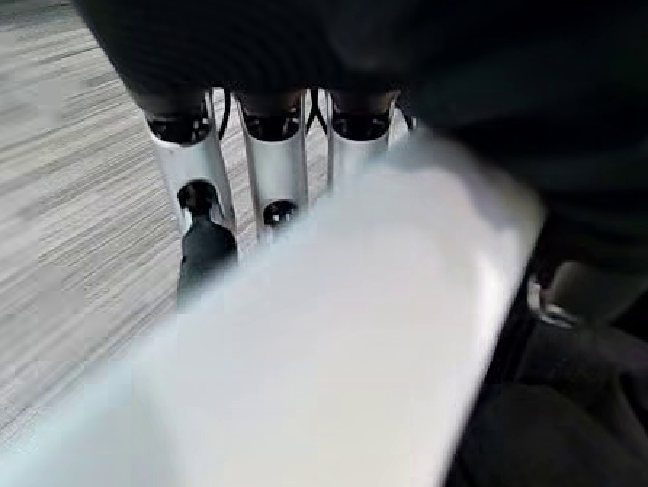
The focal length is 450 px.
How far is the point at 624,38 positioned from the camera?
0.048 meters

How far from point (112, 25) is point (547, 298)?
9.2cm

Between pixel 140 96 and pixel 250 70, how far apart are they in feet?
0.092

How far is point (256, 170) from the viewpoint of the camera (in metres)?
0.137

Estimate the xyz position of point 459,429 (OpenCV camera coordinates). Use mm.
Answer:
(16, 21, 51)

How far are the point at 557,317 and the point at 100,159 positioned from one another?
2.535 feet

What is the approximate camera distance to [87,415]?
4.4 cm

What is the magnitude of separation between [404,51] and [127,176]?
74.7 centimetres

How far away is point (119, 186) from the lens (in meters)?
0.712

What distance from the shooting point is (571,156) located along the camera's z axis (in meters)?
0.061

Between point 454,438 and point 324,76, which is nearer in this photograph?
point 454,438

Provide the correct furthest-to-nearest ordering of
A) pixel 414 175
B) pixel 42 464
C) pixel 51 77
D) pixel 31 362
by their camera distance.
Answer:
pixel 51 77, pixel 31 362, pixel 414 175, pixel 42 464

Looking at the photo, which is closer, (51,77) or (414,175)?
(414,175)

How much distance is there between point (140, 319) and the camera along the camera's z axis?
573mm

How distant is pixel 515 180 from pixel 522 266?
0.54 inches

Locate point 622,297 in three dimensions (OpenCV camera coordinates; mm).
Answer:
(57, 10, 86)

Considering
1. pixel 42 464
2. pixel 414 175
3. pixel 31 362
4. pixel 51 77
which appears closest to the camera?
pixel 42 464

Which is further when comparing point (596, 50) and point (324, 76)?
point (324, 76)

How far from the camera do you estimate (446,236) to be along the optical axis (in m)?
0.065

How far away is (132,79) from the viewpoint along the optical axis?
84mm

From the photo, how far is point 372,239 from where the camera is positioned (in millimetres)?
61

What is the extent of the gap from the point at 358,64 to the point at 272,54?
0.047ft

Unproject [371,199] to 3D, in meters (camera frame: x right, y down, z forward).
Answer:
(0.007, -0.006, 0.067)
